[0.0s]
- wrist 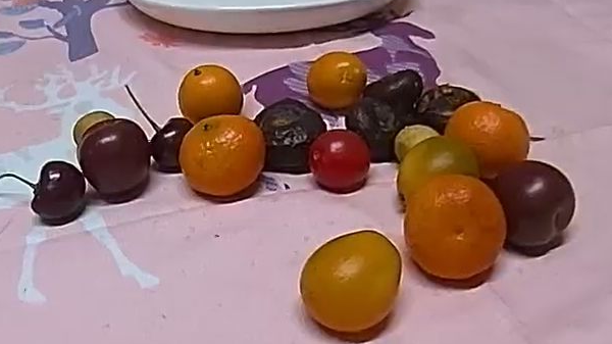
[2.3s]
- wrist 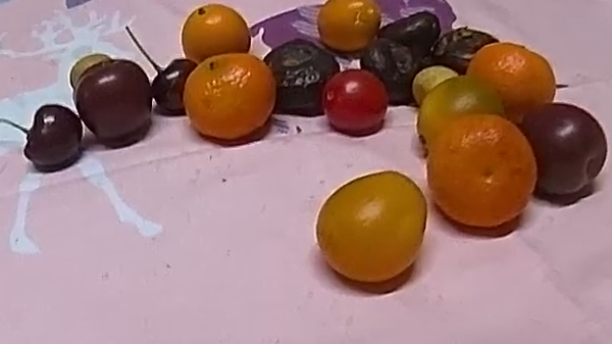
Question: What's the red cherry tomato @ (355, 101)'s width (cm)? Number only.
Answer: 3

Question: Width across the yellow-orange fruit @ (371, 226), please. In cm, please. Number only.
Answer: 4

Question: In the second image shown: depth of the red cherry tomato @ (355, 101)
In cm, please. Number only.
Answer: 28

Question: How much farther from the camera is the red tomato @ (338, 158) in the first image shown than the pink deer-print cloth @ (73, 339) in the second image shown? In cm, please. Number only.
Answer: 9

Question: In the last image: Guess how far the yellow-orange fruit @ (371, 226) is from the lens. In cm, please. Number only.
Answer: 21

